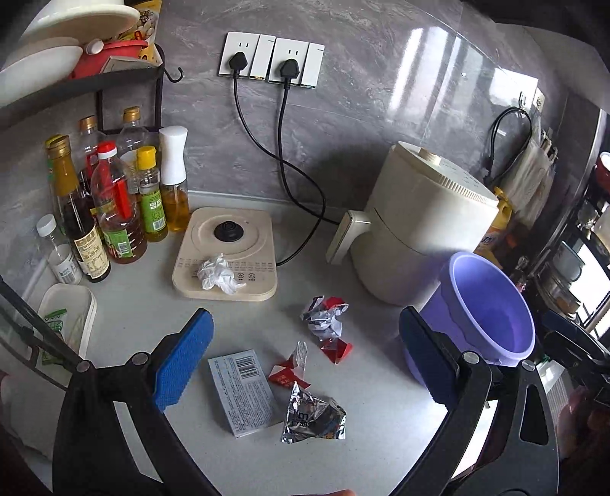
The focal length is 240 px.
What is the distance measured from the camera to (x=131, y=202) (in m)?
0.30

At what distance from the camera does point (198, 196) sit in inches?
18.31

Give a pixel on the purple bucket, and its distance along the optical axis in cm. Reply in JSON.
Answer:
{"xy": [492, 312], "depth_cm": 30.2}

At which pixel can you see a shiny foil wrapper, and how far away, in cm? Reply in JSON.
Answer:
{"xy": [313, 417], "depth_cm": 21.3}

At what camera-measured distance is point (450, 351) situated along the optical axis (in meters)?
0.07

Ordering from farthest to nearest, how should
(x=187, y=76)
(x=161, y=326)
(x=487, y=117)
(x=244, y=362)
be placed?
(x=487, y=117)
(x=187, y=76)
(x=161, y=326)
(x=244, y=362)

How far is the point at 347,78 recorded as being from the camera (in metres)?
0.35

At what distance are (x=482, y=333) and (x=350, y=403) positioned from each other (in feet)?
0.63

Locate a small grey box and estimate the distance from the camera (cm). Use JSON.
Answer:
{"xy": [241, 393], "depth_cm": 22.7}

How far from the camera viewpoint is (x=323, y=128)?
41.0 centimetres

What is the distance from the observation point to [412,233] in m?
0.32

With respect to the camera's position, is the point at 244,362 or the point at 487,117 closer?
the point at 244,362

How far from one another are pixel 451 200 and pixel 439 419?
332 mm

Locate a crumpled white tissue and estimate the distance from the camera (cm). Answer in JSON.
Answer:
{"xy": [218, 274], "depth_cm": 31.7}

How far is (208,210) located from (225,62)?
30.0 centimetres

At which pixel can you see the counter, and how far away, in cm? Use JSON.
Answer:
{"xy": [374, 427], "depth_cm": 23.4}

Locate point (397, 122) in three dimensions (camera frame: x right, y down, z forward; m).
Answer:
(0.191, -0.251, 0.408)

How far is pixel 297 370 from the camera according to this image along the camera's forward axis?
0.27m

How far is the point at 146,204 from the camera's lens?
0.34 meters

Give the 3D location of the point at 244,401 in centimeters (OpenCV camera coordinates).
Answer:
(-6.8, 18.0, 21.9)

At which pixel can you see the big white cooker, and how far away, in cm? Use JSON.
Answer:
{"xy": [423, 225], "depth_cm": 30.4}

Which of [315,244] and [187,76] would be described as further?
[315,244]

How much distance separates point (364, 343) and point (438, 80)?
1.746 feet
